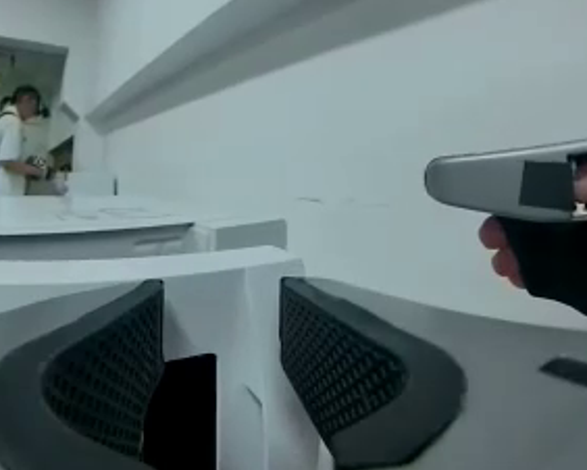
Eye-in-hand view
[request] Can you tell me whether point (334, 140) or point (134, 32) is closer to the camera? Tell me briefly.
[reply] Looks like point (334, 140).
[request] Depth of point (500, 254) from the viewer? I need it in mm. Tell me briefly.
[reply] That's 183 mm.
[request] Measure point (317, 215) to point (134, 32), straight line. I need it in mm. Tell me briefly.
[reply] Roughly 1208 mm in a straight line.
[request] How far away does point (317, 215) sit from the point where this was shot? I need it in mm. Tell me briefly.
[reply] Around 737 mm.
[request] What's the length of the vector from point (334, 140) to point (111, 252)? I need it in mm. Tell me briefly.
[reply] Best guess: 577 mm.
